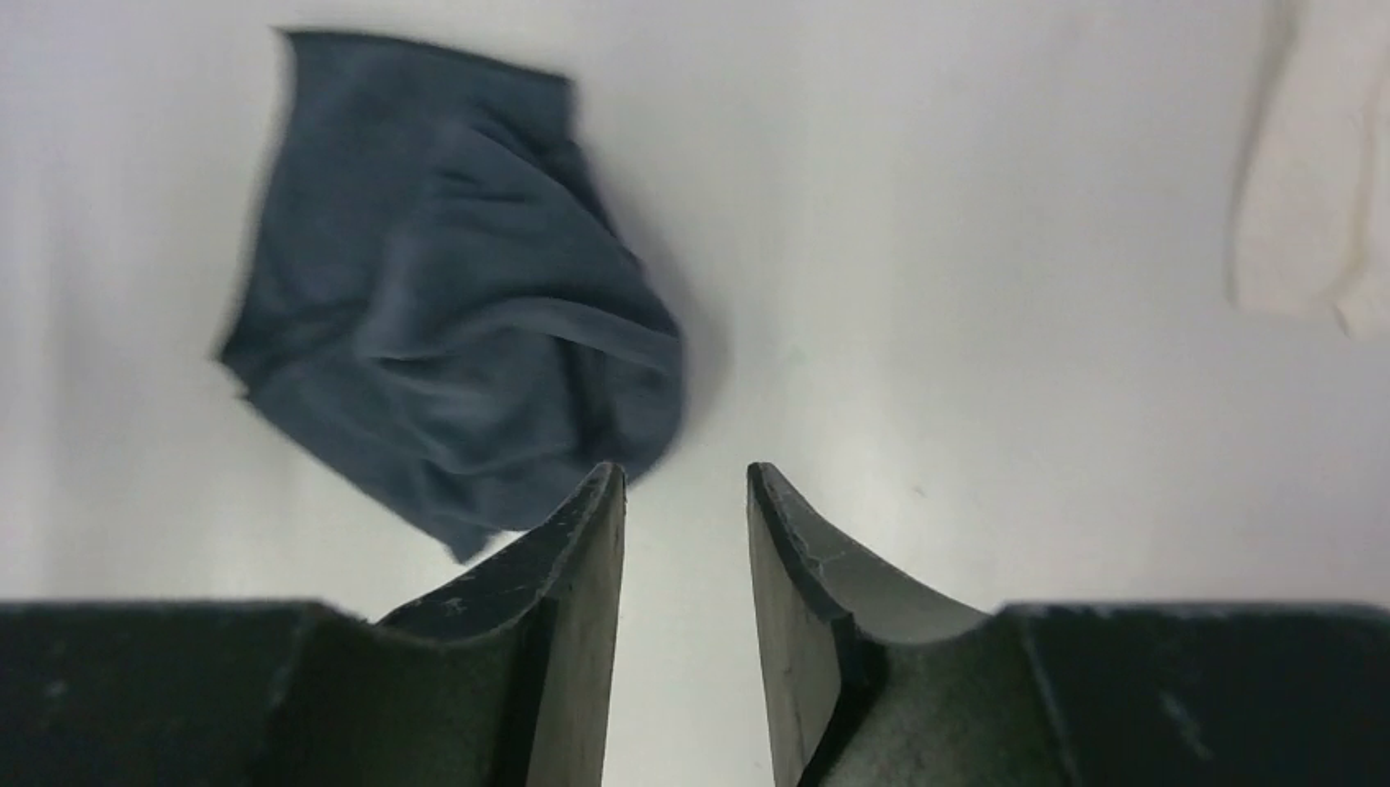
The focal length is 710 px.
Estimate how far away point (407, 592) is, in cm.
36.6
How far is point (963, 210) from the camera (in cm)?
31.1
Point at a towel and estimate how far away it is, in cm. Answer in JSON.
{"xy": [451, 345], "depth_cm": 27.9}
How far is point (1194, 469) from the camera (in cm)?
30.9
